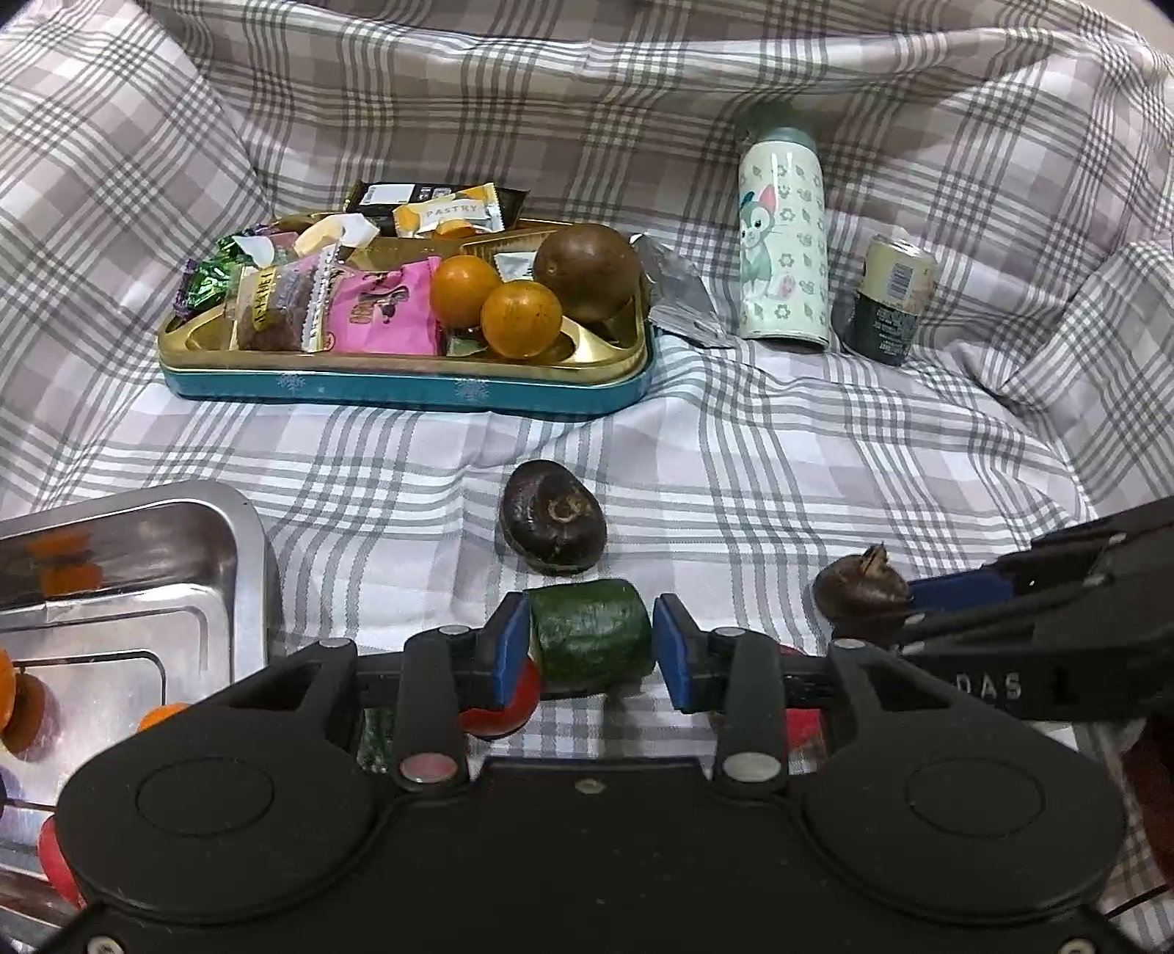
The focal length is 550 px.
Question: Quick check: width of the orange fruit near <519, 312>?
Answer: 3.7 cm.

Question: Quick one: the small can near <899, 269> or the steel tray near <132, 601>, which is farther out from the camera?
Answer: The small can.

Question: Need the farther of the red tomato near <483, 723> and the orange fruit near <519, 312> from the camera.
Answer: The orange fruit.

